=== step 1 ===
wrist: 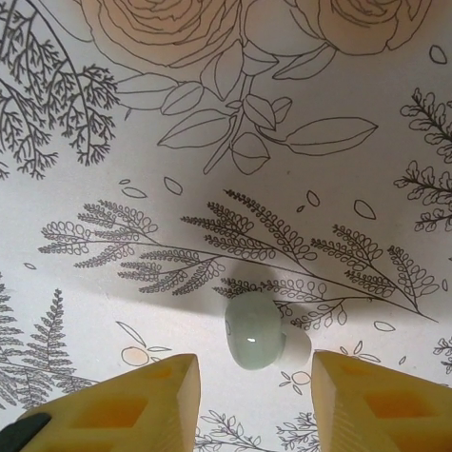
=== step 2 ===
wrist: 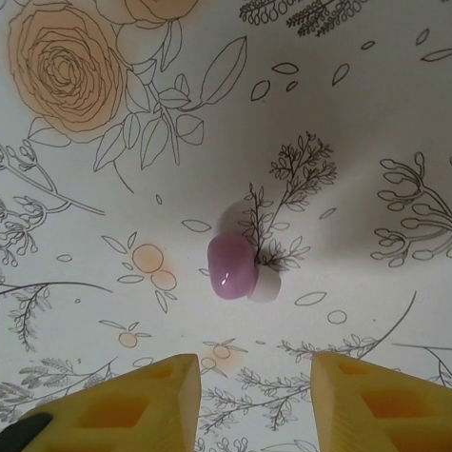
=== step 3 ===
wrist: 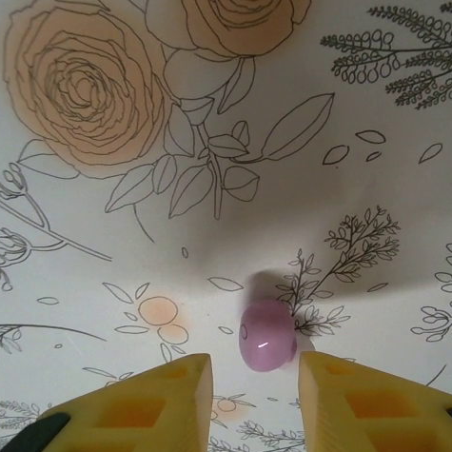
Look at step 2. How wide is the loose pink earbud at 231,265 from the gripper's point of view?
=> about 19 mm
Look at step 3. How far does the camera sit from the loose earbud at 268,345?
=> about 99 mm
